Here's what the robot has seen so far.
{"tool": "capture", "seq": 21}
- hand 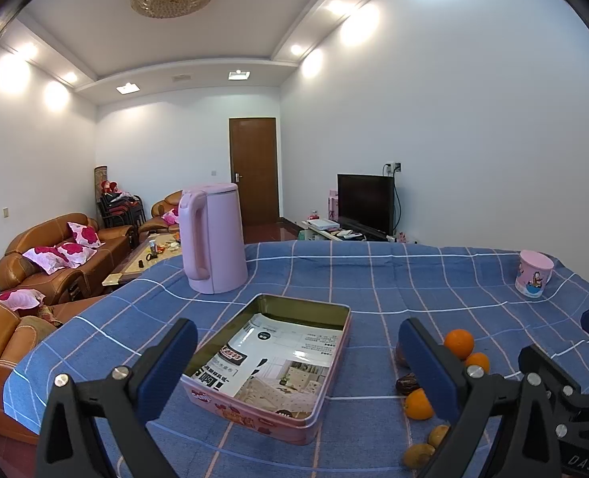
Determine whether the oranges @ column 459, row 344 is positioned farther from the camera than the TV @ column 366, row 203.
No.

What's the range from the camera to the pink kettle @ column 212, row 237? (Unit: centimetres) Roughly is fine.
45 centimeters.

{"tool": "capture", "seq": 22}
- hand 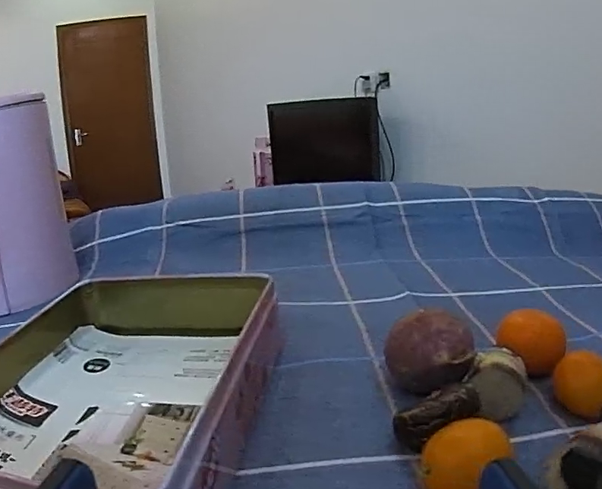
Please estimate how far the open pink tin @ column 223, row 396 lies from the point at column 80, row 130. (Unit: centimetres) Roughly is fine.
437 centimeters.

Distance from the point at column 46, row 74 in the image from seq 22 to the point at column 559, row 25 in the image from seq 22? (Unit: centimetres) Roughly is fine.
403 centimeters.

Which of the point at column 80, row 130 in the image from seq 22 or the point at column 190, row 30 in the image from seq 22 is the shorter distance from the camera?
The point at column 190, row 30 in the image from seq 22.

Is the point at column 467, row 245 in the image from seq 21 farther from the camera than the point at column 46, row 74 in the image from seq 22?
No.

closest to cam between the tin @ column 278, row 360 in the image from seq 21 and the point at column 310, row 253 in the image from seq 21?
The tin @ column 278, row 360 in the image from seq 21.

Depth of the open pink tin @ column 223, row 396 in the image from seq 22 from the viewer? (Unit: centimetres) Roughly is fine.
18 centimeters.

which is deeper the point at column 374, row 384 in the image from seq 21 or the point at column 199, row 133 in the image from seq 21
The point at column 199, row 133 in the image from seq 21.

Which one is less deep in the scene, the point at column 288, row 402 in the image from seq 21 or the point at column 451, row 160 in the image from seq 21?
The point at column 288, row 402 in the image from seq 21.

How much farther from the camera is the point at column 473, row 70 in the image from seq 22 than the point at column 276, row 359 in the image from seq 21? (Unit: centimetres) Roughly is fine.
113 centimeters.

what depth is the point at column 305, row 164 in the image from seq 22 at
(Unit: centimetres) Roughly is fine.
213 centimeters.

